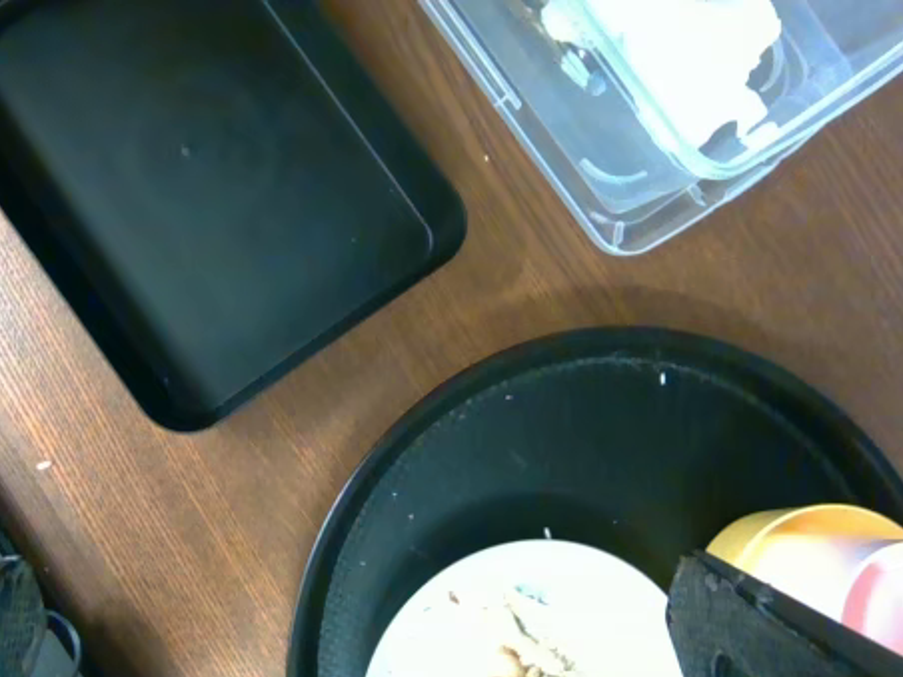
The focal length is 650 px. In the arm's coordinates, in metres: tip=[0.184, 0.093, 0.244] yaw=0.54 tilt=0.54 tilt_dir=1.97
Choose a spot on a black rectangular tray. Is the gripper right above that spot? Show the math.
Black rectangular tray: at (228, 200)
Going straight down, the gripper lands at: (319, 461)
Offset right in the image ~ -0.052 m
Offset up in the image ~ 0.142 m
Image right, in the arm's axes = (cos(yaw), sin(yaw)) = (cos(0.54), sin(0.54)) = (0.858, 0.514)
Image up, in the arm's axes = (-sin(yaw), cos(yaw)) = (-0.514, 0.858)
Move = offset right * image right + offset up * image up = -0.052 * (0.858, 0.514) + 0.142 * (-0.514, 0.858) = (-0.118, 0.095) m
Target = tip + move = (0.184, 0.093) + (-0.118, 0.095) = (0.066, 0.188) m
Distance to move = sqrt((-0.118)**2 + 0.095**2) = 0.151 m
Lined up (within 0.02 m)? 0.151 >= 0.02, so no
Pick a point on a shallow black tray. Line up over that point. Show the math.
Shallow black tray: at (614, 438)
Going straight down, the gripper lands at: (319, 461)
Offset right in the image ~ 0.165 m
Offset up in the image ~ 0.013 m
Image right, in the arm's axes = (cos(yaw), sin(yaw)) = (cos(0.54), sin(0.54)) = (0.858, 0.514)
Image up, in the arm's axes = (-sin(yaw), cos(yaw)) = (-0.514, 0.858)
Move = offset right * image right + offset up * image up = 0.165 * (0.858, 0.514) + 0.013 * (-0.514, 0.858) = (0.135, 0.096) m
Target = tip + move = (0.184, 0.093) + (0.135, 0.096) = (0.319, 0.189) m
Distance to move = sqrt(0.135**2 + 0.096**2) = 0.166 m
Lined up to begin with (within 0.02 m)? 0.166 >= 0.02, so no
